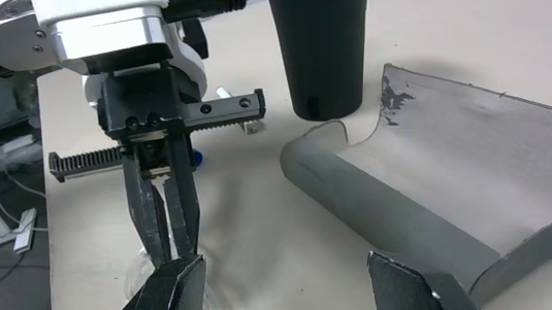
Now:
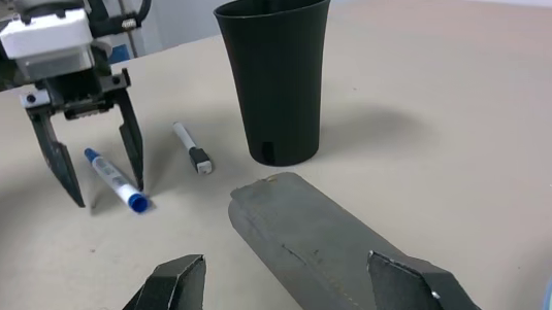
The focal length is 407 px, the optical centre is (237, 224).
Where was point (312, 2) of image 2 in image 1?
out of view
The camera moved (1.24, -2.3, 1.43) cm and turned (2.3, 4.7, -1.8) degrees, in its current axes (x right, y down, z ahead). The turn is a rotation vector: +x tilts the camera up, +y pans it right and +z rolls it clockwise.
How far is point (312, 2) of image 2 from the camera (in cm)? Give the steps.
Match in image 1: out of view, so can't triangulate
Depth: about 29.4 cm
